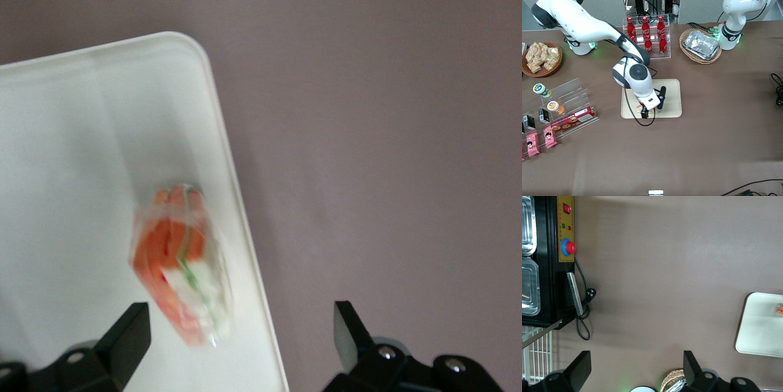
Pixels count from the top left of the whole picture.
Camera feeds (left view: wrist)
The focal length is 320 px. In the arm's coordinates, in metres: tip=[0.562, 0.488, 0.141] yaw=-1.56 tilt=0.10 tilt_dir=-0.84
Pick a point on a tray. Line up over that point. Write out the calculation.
Tray: pixel (74, 147)
Going straight down, the gripper lands at: (244, 244)
Gap right in the image: about -0.149 m
Gap up in the image: about 0.094 m
Image right, in the arm's axes = (cos(yaw), sin(yaw)) = (cos(-1.56), sin(-1.56)) = (0.011, -1.000)
Image up, in the arm's axes = (-sin(yaw), cos(yaw)) = (1.000, 0.011)
Move = gap right * image right + gap up * image up = -0.149 * (0.011, -1.000) + 0.094 * (1.000, 0.011) = (0.092, 0.150) m
Goal = tip + move = (0.562, 0.488) + (0.092, 0.150) = (0.654, 0.638) m
Distance to move = sqrt(0.092^2 + 0.150^2) = 0.176 m
Lined up to begin with (within 0.02 m)? 0.176 >= 0.02, so no
